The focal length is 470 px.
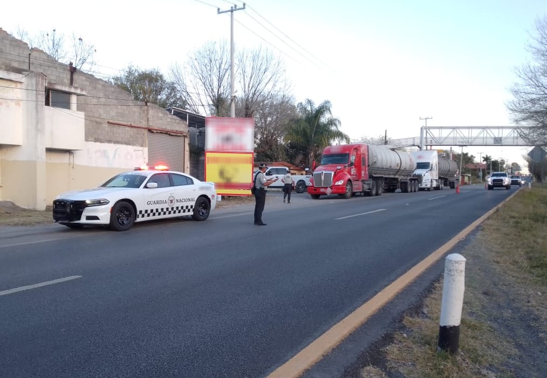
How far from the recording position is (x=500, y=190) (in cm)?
4506

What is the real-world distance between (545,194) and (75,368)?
3065 cm

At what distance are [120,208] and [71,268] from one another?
4.44 m

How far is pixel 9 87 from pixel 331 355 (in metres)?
16.9

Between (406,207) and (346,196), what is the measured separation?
7.22 m

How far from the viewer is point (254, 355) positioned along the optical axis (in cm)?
417

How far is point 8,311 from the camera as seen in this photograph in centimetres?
521

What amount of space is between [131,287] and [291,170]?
36885mm

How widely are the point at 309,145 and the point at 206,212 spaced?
31.3 m

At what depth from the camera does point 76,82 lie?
21.1 metres

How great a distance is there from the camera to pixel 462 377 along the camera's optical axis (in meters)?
3.67

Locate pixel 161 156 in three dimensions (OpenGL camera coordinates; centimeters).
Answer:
(-638, 186, -2688)

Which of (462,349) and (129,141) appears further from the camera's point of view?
(129,141)

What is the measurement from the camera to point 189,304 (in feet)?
18.4

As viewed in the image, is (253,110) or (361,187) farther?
(253,110)

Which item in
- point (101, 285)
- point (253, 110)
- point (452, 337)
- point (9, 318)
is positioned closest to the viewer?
point (452, 337)

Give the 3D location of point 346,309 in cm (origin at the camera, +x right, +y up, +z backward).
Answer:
(86, -142, -557)

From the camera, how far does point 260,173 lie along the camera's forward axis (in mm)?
13555

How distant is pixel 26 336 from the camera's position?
4.47 meters

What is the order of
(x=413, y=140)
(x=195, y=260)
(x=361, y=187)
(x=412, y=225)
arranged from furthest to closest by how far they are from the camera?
(x=413, y=140) > (x=361, y=187) > (x=412, y=225) > (x=195, y=260)

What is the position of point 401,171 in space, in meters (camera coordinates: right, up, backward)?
(9.73, 1.29, -35.81)

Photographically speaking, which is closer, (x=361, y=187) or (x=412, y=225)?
(x=412, y=225)

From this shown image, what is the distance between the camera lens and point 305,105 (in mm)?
44969
